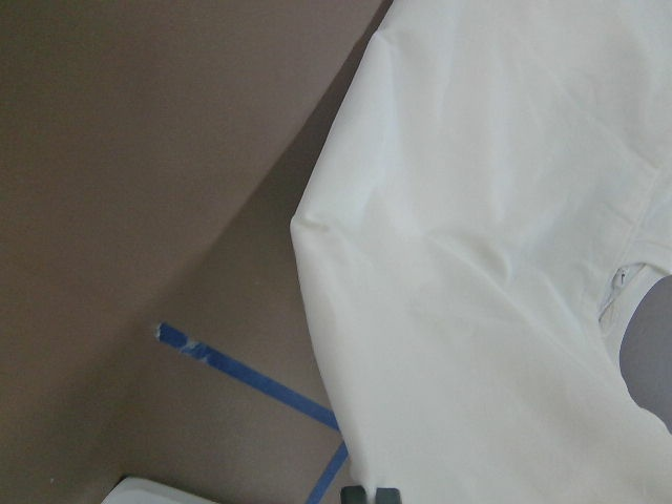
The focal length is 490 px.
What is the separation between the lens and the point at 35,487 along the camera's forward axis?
0.271 metres

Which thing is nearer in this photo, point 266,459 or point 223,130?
point 223,130

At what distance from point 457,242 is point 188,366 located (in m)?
0.195

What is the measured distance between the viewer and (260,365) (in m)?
0.312

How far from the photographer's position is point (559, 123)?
0.362m

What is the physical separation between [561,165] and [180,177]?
0.891 feet

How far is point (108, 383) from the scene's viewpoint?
0.911ft

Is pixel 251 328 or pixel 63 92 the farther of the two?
pixel 251 328

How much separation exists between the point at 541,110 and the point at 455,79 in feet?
0.255

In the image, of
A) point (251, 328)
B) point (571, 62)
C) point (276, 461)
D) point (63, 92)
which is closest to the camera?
point (63, 92)

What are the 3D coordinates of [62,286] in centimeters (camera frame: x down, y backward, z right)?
(1.7, -26.1, -14.7)

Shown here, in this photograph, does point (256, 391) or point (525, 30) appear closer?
point (256, 391)

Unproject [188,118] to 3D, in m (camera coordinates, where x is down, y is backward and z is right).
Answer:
(-0.076, -0.273, -0.083)

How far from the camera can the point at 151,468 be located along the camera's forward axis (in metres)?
0.295

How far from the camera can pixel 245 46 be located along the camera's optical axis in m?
0.279

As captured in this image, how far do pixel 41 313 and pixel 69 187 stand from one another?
0.226 feet

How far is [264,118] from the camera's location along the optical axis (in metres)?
0.289

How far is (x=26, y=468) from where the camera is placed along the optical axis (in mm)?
268

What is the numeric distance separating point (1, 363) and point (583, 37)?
43.1cm

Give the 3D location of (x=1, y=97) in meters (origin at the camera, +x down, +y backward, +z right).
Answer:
(-0.077, -0.238, -0.164)

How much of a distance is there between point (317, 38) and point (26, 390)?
10.15 inches

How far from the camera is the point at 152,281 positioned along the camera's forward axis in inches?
10.96

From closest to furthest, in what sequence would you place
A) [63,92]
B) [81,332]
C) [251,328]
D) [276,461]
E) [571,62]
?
[63,92] < [81,332] < [251,328] < [276,461] < [571,62]
